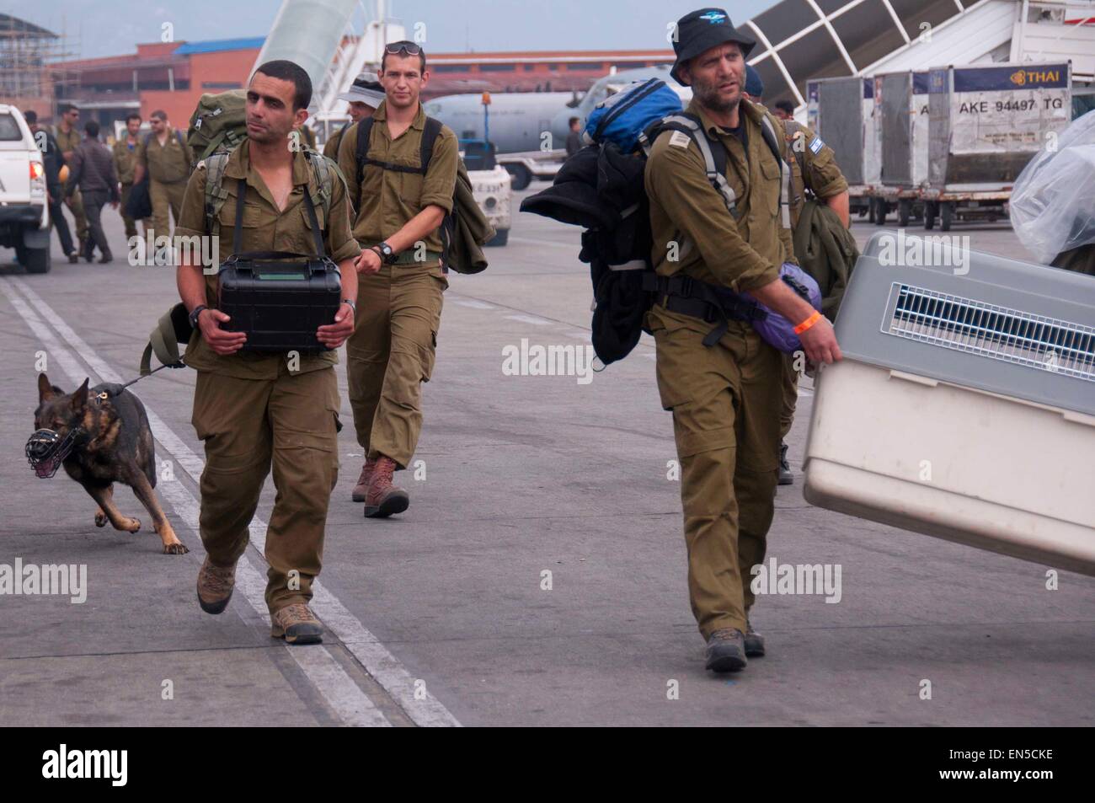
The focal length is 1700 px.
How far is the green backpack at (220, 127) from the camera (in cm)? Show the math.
Endpoints: (244, 90), (194, 166)
True size ~ 30.8 cm
Size in the image = sqrt((244 - 194)**2 + (166 - 90)**2) = 91 px
Depth = focal length * true size / size in the image = 1700 * 30.8 / 91 = 575.4 cm
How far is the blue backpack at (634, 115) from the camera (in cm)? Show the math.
Endpoints: (587, 143), (665, 81)
True size ~ 31.8 cm
Size in the image = sqrt((665 - 587)**2 + (143 - 81)**2) = 100 px
Depth = focal length * true size / size in the image = 1700 * 31.8 / 100 = 540.6 cm
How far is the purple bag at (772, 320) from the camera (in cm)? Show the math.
Endpoints: (815, 280), (762, 339)
True size ~ 24.8 cm
Size in the image = sqrt((815 - 762)**2 + (339 - 280)**2) = 79 px
Depth = focal length * true size / size in the image = 1700 * 24.8 / 79 = 533.7 cm
